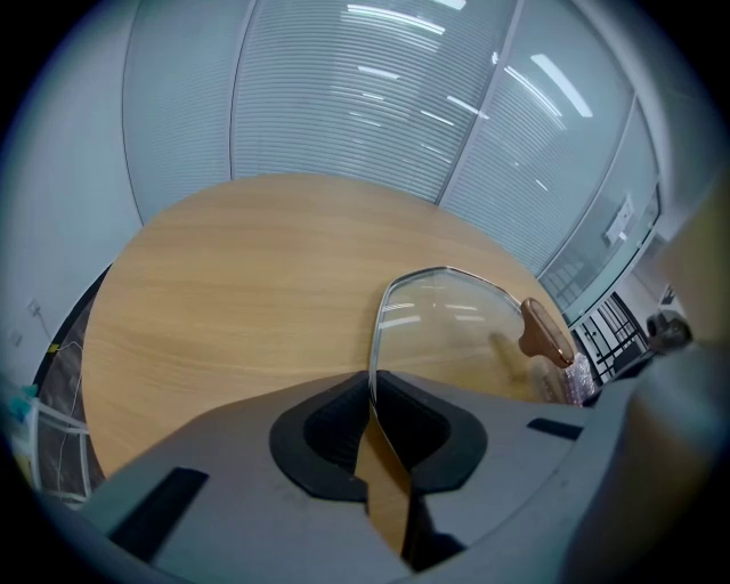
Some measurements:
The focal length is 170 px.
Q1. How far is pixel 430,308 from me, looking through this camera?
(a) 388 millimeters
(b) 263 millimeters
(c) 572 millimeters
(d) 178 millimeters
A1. d

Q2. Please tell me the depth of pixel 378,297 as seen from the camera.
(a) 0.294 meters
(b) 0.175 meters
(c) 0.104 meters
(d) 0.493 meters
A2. b

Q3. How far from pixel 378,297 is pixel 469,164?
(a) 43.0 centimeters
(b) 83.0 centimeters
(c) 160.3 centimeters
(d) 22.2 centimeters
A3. b

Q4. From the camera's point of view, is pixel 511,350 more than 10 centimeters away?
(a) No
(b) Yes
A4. b

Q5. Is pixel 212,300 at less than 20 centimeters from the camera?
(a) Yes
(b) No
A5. a

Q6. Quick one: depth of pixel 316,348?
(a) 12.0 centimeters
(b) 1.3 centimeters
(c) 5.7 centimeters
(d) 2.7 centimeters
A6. a

